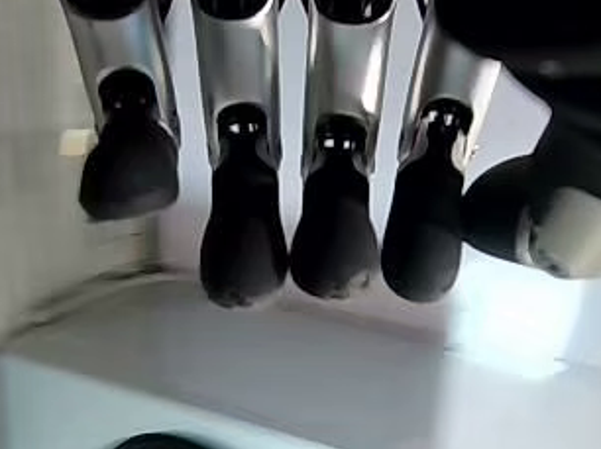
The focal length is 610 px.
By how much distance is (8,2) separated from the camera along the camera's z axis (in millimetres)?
990

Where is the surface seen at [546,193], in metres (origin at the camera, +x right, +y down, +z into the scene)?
(0.037, -0.005, 0.091)

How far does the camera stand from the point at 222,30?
0.13 m

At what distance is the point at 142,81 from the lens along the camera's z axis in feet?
0.41

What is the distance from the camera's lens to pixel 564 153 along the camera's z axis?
8.2cm

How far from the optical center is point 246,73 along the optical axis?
0.13 meters

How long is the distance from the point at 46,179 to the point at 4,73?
0.20m

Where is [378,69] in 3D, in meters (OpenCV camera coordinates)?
(0.017, -0.033, 0.133)

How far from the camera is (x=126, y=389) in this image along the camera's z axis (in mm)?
998

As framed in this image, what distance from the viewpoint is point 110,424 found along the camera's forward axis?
3.383 feet

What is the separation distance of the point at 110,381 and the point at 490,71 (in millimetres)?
1002

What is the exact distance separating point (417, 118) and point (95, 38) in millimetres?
63

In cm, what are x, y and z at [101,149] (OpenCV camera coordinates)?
(-4.0, -1.5, 12.6)

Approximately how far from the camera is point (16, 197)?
1069mm

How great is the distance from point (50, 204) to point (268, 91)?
110.6cm

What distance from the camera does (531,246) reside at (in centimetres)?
9.9

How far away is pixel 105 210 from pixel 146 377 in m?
0.94

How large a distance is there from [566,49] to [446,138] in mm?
52
